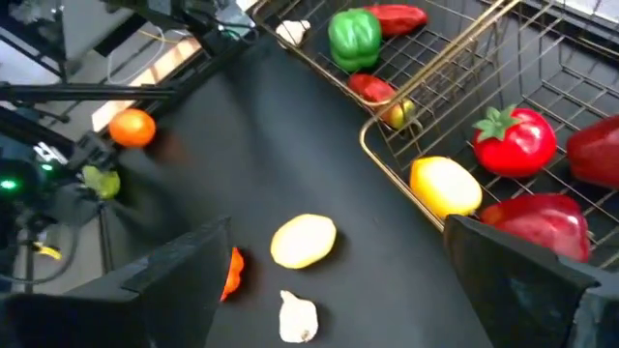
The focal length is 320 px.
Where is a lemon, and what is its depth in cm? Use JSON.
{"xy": [445, 187], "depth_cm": 30.6}
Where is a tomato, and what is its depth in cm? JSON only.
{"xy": [515, 140], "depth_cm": 29.5}
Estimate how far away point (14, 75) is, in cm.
252.8
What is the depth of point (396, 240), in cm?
36.3
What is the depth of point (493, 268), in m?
0.082
